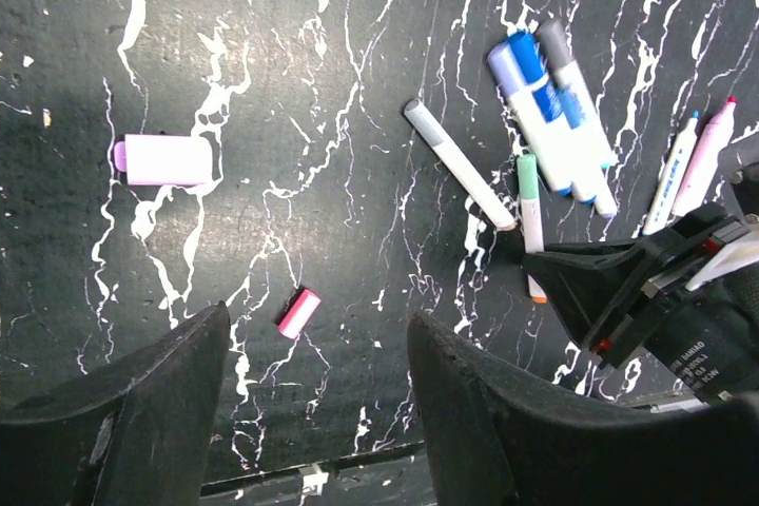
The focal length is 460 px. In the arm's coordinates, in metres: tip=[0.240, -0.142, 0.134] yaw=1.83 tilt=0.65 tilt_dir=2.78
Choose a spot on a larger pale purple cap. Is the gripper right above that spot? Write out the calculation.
Larger pale purple cap: pixel (166, 160)
Going straight down, the gripper lands at: (231, 221)
Offset right in the image ~ -0.032 m
Offset up in the image ~ 0.038 m
Image right, in the arm's axes = (cos(yaw), sin(yaw)) = (cos(1.83), sin(1.83)) = (-0.256, 0.967)
Image up, in the arm's axes = (-sin(yaw), cos(yaw)) = (-0.967, -0.256)
Move = offset right * image right + offset up * image up = -0.032 * (-0.256, 0.967) + 0.038 * (-0.967, -0.256) = (-0.029, -0.041) m
Target = tip + move = (0.240, -0.142) + (-0.029, -0.041) = (0.211, -0.183) m
Length of the move = sqrt((-0.029)**2 + (-0.041)**2) = 0.050 m
Lined up (within 0.02 m)? 0.050 >= 0.02, so no
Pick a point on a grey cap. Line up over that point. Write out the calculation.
Grey cap: pixel (426, 122)
Going straight down, the gripper lands at: (231, 221)
Offset right in the image ~ 0.118 m
Offset up in the image ~ 0.050 m
Image right, in the arm's axes = (cos(yaw), sin(yaw)) = (cos(1.83), sin(1.83)) = (-0.256, 0.967)
Image up, in the arm's axes = (-sin(yaw), cos(yaw)) = (-0.967, -0.256)
Move = offset right * image right + offset up * image up = 0.118 * (-0.256, 0.967) + 0.050 * (-0.967, -0.256) = (-0.079, 0.101) m
Target = tip + move = (0.240, -0.142) + (-0.079, 0.101) = (0.161, -0.041) m
Length of the move = sqrt((-0.079)**2 + 0.101**2) = 0.128 m
Lined up already (within 0.02 m)? 0.128 >= 0.02, so no
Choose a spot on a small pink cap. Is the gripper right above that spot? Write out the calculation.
Small pink cap: pixel (299, 313)
Going straight down, the gripper lands at: (231, 221)
Offset right in the image ~ 0.036 m
Offset up in the image ~ -0.062 m
Image right, in the arm's axes = (cos(yaw), sin(yaw)) = (cos(1.83), sin(1.83)) = (-0.256, 0.967)
Image up, in the arm's axes = (-sin(yaw), cos(yaw)) = (-0.967, -0.256)
Move = offset right * image right + offset up * image up = 0.036 * (-0.256, 0.967) + (-0.062) * (-0.967, -0.256) = (0.051, 0.051) m
Target = tip + move = (0.240, -0.142) + (0.051, 0.051) = (0.291, -0.091) m
Length of the move = sqrt(0.051**2 + 0.051**2) = 0.072 m
Lined up (within 0.02 m)? 0.072 >= 0.02, so no
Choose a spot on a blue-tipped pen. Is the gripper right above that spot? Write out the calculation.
Blue-tipped pen: pixel (672, 174)
Going straight down, the gripper lands at: (231, 221)
Offset right in the image ~ 0.368 m
Offset up in the image ~ 0.002 m
Image right, in the arm's axes = (cos(yaw), sin(yaw)) = (cos(1.83), sin(1.83)) = (-0.256, 0.967)
Image up, in the arm's axes = (-sin(yaw), cos(yaw)) = (-0.967, -0.256)
Move = offset right * image right + offset up * image up = 0.368 * (-0.256, 0.967) + 0.002 * (-0.967, -0.256) = (-0.096, 0.355) m
Target = tip + move = (0.240, -0.142) + (-0.096, 0.355) = (0.144, 0.213) m
Length of the move = sqrt((-0.096)**2 + 0.355**2) = 0.368 m
Lined up (within 0.02 m)? 0.368 >= 0.02, so no
